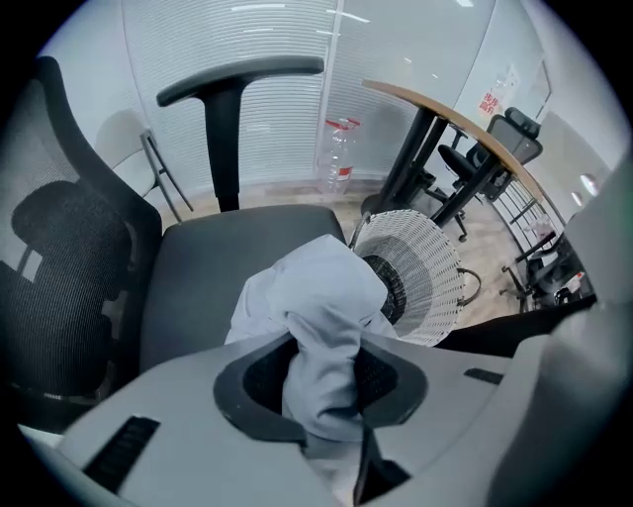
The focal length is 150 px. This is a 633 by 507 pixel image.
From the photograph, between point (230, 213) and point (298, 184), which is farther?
point (298, 184)

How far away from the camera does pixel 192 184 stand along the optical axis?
0.858 m

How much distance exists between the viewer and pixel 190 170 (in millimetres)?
772

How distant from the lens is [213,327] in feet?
0.668

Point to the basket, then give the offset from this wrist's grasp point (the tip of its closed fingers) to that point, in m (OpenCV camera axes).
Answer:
(427, 281), offset (0.408, 0.046, 0.380)

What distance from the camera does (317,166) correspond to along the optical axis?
976 millimetres

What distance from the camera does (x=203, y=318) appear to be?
20.7 cm

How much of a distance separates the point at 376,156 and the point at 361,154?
144mm

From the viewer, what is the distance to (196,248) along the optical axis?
25.8 centimetres

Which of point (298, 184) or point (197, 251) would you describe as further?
point (298, 184)

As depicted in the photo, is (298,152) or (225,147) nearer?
(225,147)

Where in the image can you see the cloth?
[317, 288]

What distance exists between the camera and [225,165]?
0.231 m

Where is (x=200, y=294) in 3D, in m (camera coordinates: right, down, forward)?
(-0.211, 0.070, 0.223)

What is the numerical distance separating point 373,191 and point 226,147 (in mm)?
1198

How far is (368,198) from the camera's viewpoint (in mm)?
1057

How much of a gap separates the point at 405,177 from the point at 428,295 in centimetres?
93.4

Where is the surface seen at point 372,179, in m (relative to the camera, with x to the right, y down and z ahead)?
(0.499, -0.700, 1.246)

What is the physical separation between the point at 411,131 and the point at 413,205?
853mm
